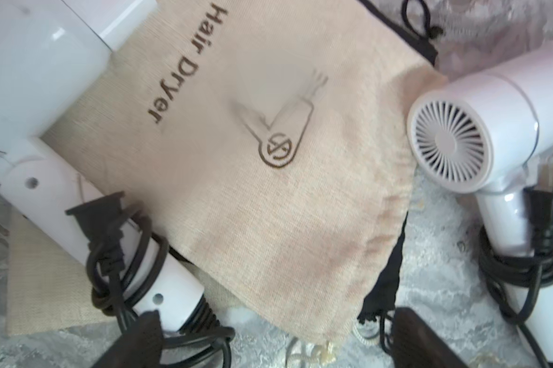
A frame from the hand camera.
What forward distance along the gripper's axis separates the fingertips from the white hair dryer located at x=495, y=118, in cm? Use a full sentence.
Depth-wise, along the approach, the white hair dryer located at x=495, y=118 lies in front of the fingers by 11.4 cm.
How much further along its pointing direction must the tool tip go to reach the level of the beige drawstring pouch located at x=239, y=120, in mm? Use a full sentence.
The fingertips would draw even with the beige drawstring pouch located at x=239, y=120 after a forward move of 146 mm.
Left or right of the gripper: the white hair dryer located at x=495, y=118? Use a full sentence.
In this image, the white hair dryer located at x=495, y=118 sits on the gripper's right.
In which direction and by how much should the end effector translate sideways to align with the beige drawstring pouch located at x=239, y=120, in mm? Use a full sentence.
The TCP must translate sideways to align with the beige drawstring pouch located at x=239, y=120, by 27 mm left.
